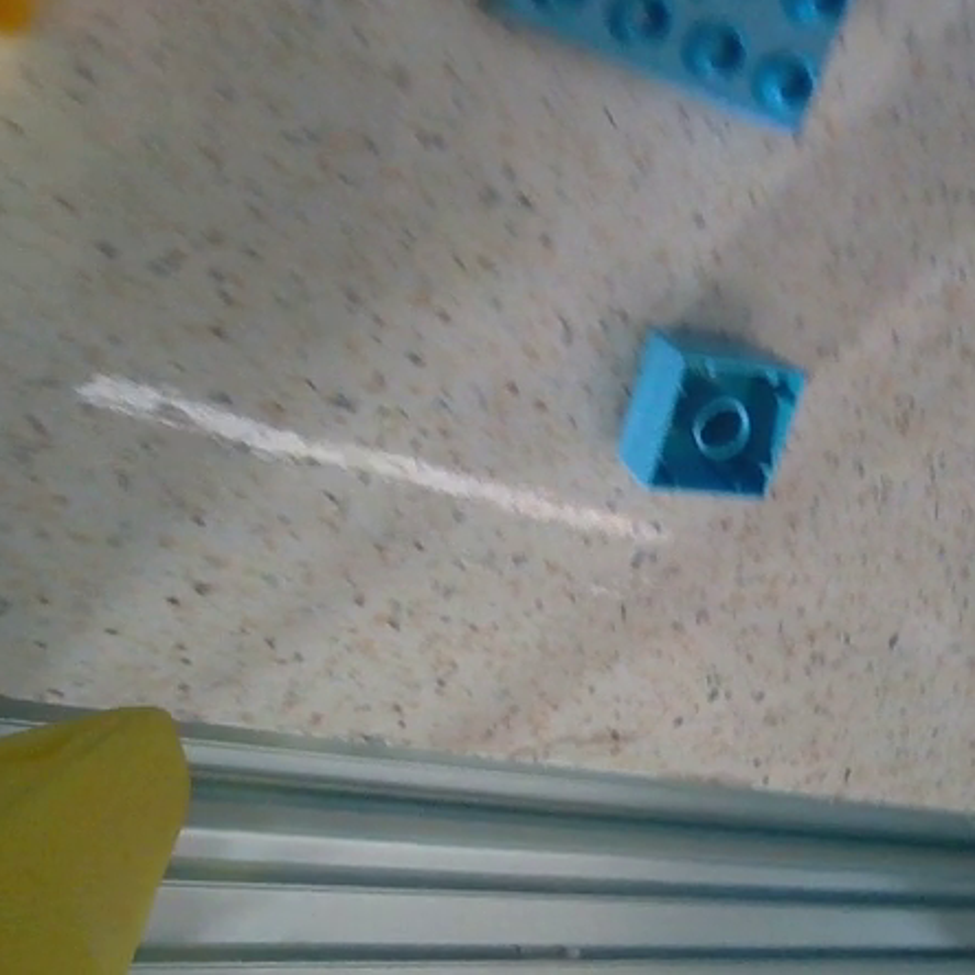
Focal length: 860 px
**Question:** In gripper-forward terms, how far away is the larger blue brick at (679, 5) from the tips? No need to be exact.
**Answer:** 4 inches.

**Question:** Give the along-axis distance from the fingertip plane to the small blue brick at (714, 416). No need to be exact.
**Answer:** 4 inches.

**Question:** Is the small blue brick at (714, 416) within 2 inches of the gripper's line of approach?
**Answer:** Yes.

**Question:** Whether the larger blue brick at (679, 5) is to the gripper's right.
**Answer:** Yes.

